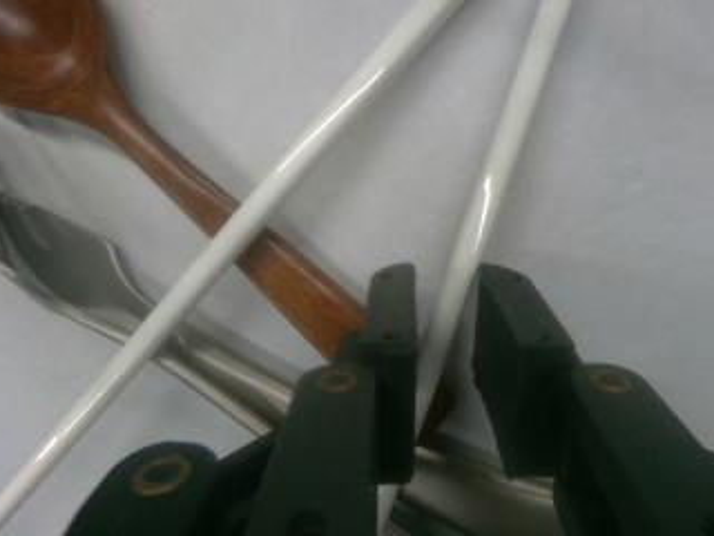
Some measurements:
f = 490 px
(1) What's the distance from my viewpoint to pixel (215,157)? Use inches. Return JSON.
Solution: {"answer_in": 5}
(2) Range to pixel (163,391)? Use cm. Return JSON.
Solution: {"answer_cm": 13}
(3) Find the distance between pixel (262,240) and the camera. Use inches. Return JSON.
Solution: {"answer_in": 5}
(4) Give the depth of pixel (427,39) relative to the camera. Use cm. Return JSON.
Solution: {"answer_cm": 12}
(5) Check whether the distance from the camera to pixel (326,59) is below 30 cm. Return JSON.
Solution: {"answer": true}
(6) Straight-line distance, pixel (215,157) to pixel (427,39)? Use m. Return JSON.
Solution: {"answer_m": 0.06}
